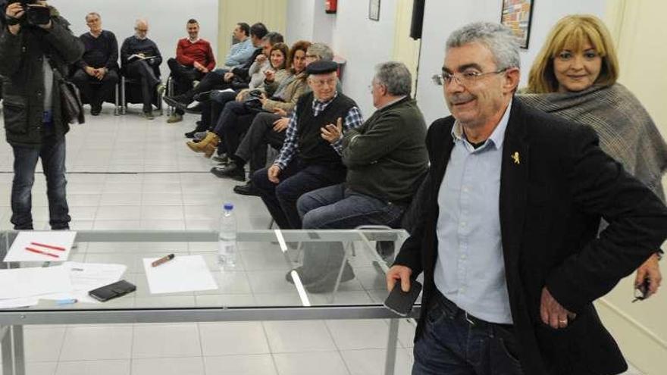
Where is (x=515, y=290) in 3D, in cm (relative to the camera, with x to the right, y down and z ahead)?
(38, 21, 144)

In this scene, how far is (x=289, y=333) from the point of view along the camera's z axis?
125 inches

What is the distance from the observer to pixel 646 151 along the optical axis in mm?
1995

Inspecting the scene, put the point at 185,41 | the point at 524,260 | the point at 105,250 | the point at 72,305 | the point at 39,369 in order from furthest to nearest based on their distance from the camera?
the point at 185,41, the point at 39,369, the point at 105,250, the point at 72,305, the point at 524,260

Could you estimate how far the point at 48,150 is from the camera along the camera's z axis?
3.73m

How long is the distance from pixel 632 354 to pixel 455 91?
203 cm

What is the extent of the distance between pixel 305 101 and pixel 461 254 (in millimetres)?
2699

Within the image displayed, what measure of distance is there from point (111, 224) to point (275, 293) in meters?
2.95

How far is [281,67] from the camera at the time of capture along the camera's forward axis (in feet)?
20.5

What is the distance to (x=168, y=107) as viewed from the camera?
9.47 m

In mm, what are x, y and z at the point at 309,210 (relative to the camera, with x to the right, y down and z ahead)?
(-127, 125, 3686)

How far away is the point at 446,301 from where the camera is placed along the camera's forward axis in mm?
1613

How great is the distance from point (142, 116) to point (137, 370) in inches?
267

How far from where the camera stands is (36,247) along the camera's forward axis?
223 centimetres

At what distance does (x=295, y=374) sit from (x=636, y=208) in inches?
71.7

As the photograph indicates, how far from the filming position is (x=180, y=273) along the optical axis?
2.15 m

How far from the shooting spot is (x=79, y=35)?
9344 mm

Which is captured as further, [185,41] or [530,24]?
[185,41]

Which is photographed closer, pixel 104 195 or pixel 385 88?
pixel 385 88

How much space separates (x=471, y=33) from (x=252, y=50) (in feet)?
22.6

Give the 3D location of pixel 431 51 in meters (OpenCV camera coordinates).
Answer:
(0.70, -0.96, 4.91)

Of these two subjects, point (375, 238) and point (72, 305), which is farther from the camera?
point (375, 238)

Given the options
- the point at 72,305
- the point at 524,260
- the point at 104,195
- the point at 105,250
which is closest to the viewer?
the point at 524,260
